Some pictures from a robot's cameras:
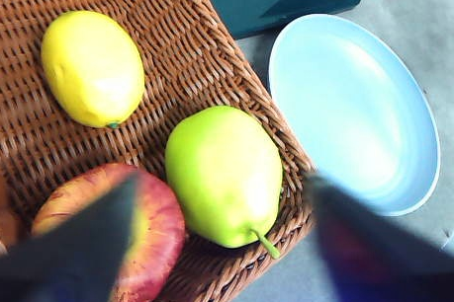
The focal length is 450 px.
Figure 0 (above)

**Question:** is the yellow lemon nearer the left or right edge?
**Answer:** Left.

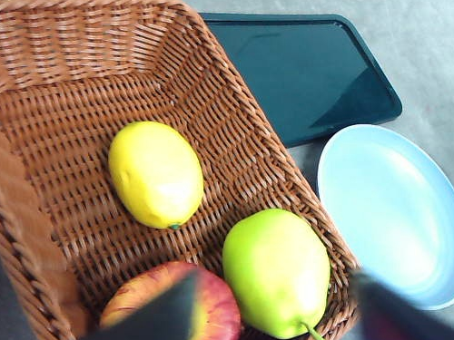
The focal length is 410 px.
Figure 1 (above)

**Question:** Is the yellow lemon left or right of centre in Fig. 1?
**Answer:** Left.

